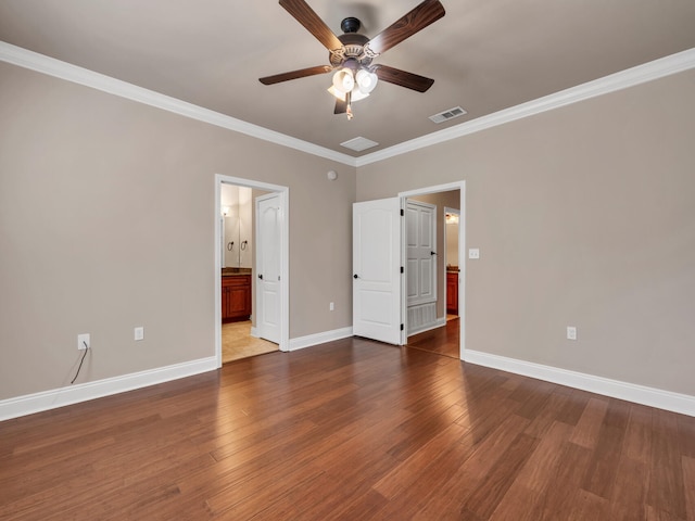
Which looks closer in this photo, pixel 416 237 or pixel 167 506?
pixel 167 506

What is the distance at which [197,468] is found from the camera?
1.90 metres

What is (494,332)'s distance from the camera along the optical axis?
11.9ft

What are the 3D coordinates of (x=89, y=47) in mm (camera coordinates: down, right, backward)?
(-1650, -1995, -2445)

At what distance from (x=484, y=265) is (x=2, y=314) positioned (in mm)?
4487

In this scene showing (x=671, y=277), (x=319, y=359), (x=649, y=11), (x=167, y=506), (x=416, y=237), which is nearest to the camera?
(x=167, y=506)

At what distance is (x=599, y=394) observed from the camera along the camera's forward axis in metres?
2.89

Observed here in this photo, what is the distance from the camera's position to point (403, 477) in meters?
1.82

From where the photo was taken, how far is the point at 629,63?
2.65 m

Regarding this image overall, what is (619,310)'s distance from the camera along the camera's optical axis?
9.34ft

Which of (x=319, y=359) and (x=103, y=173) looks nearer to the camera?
(x=103, y=173)

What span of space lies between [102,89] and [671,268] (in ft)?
17.0

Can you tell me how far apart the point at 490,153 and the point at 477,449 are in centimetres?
307

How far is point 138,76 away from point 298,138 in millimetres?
1892

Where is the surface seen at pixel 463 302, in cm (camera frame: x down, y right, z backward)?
(51, 142, -388)

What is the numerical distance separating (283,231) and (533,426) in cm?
337

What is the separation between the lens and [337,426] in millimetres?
2371

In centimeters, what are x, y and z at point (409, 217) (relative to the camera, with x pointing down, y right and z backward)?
(-68, 99, -501)

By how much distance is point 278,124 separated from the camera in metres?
3.84

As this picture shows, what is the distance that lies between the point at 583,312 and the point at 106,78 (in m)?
4.92

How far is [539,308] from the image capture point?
3.30m

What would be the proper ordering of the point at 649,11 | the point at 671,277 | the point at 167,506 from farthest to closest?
the point at 671,277 → the point at 649,11 → the point at 167,506

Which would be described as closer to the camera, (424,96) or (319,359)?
(424,96)
